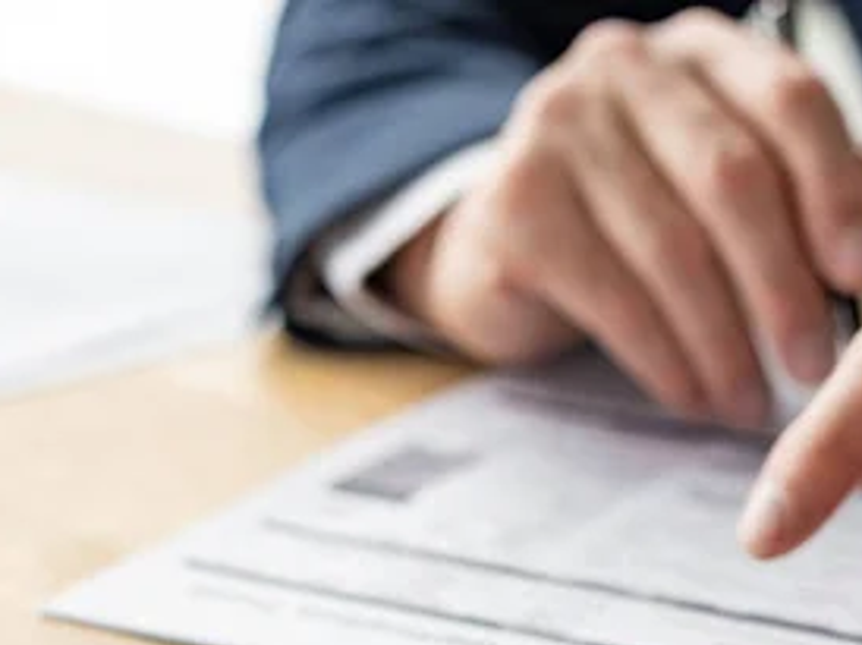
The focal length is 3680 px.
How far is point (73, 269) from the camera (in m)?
1.083
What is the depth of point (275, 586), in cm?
82.5
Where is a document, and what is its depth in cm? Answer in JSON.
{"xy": [589, 589], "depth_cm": 82.5}
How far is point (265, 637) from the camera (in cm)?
79.5
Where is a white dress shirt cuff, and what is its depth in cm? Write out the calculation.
Location: (372, 250)
Opposite edges: (322, 331), (482, 143)
Apparent span = √((482 − 322)² + (331 − 143)²) = 247 px
Real span ≈ 6.9 cm
Depth = focal length × real span ÷ apparent span = 3680 × 6.9 ÷ 247 = 102.8 cm
